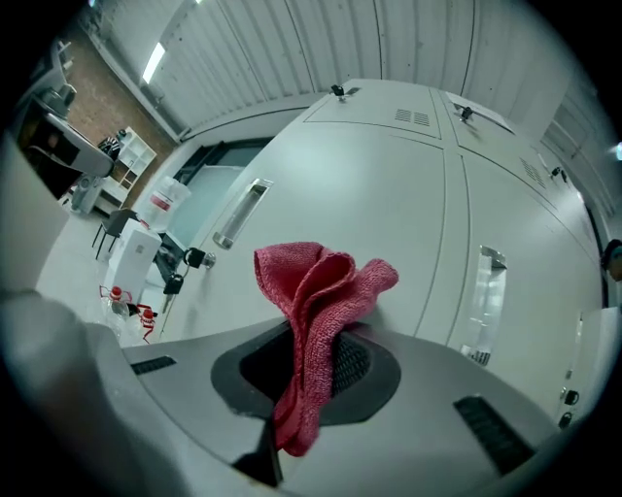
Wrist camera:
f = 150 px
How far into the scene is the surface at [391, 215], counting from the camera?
132mm

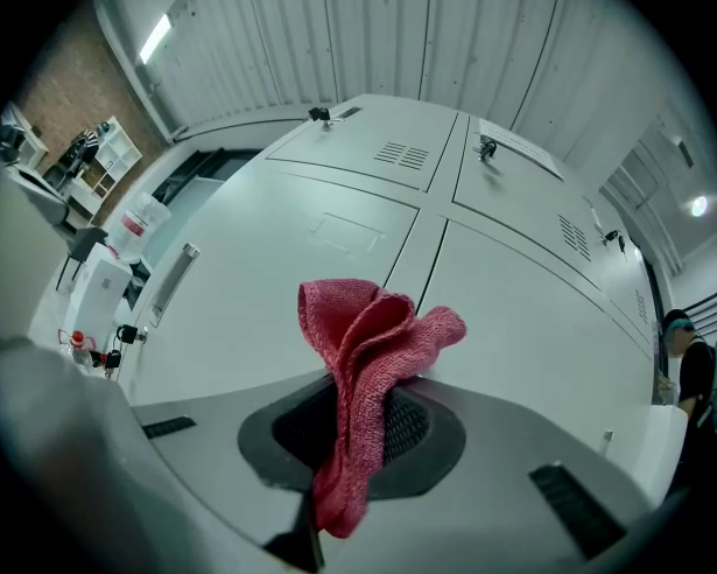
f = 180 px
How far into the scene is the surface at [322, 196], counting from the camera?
183mm

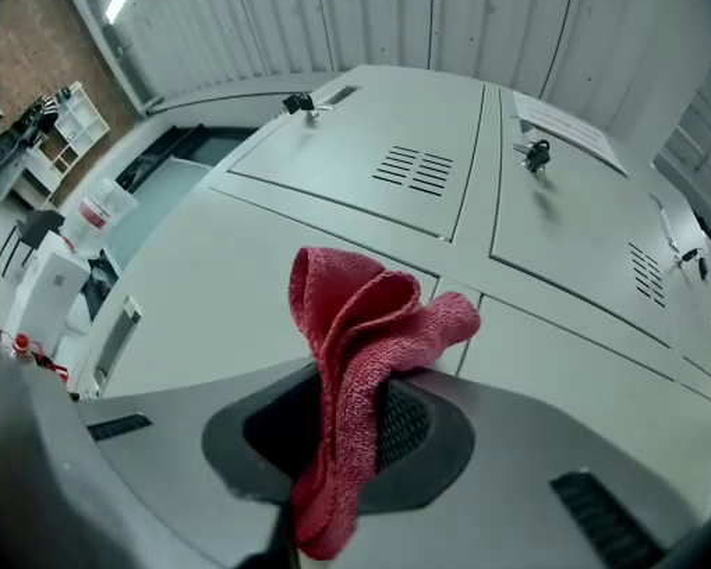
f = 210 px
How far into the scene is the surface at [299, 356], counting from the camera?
127mm

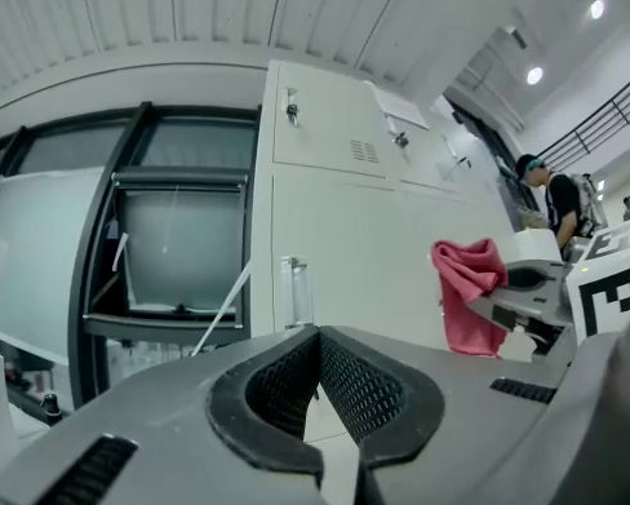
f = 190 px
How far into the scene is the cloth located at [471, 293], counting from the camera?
147mm

